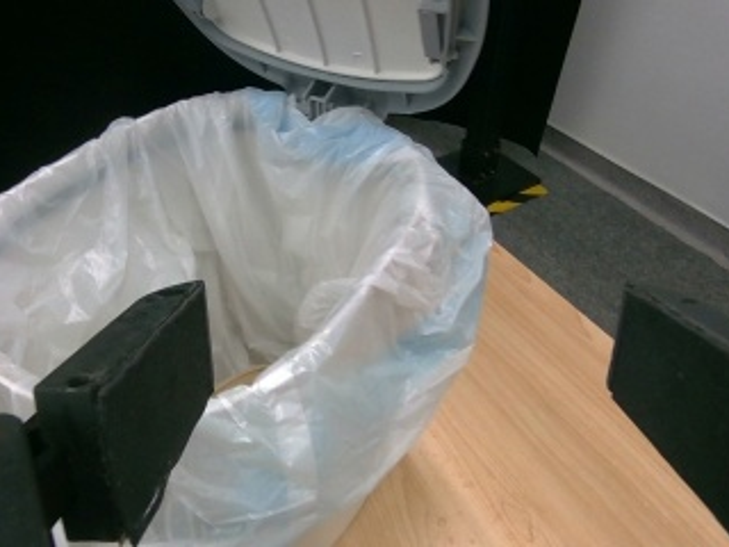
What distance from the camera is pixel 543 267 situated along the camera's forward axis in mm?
1389

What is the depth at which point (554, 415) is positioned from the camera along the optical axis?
1.347ft

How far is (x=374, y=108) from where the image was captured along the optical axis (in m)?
0.279

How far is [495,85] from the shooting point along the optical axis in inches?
57.19

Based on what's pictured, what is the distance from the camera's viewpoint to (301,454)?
0.165 metres

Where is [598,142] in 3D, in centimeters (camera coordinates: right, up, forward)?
(78.2, 43.9, 164.4)

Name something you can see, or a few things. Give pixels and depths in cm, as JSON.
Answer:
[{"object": "plastic liner", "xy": [228, 283], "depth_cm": 35.5}]

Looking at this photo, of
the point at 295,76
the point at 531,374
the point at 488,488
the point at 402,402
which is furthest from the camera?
the point at 531,374

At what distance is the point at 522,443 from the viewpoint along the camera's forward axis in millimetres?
395

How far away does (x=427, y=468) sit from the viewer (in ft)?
1.259

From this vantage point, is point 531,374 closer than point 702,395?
No

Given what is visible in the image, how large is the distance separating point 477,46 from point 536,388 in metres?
0.315

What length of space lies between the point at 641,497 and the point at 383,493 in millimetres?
190

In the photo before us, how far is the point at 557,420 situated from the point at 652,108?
1.366 meters

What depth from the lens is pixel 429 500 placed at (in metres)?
0.366

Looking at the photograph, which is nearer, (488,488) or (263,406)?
(263,406)

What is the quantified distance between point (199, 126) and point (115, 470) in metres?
0.271

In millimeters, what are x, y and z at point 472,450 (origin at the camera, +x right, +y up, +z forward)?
(86, -141, 392)
